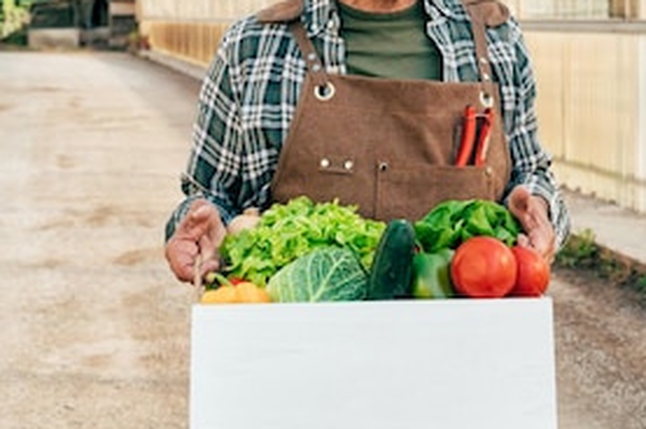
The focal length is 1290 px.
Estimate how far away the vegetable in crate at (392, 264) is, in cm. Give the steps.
Edges: (399, 219), (388, 300)
Actual size ≈ 13.1 cm
Size in the image = √((399 - 388)² + (300 - 219)²) = 82 px
Distance = focal length × actual size / size in the image = 1290 × 13.1 / 82 = 206.1 cm
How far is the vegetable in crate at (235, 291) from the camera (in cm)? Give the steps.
Edges: (199, 297), (269, 296)
Actual size ≈ 11.2 cm
Size in the image = √((269 - 199)² + (297 - 296)²) = 70 px
Distance = focal length × actual size / size in the image = 1290 × 11.2 / 70 = 206.4 cm
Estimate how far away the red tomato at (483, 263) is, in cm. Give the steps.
Edges: (450, 267), (517, 267)
Actual size ≈ 10.5 cm
Size in the image = 517 - 450 = 67 px
Distance = focal length × actual size / size in the image = 1290 × 10.5 / 67 = 202.2 cm
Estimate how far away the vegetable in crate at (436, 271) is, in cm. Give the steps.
Edges: (443, 249), (443, 299)
Actual size ≈ 7.9 cm
Size in the image = 299 - 249 = 50 px
Distance = focal length × actual size / size in the image = 1290 × 7.9 / 50 = 203.8 cm
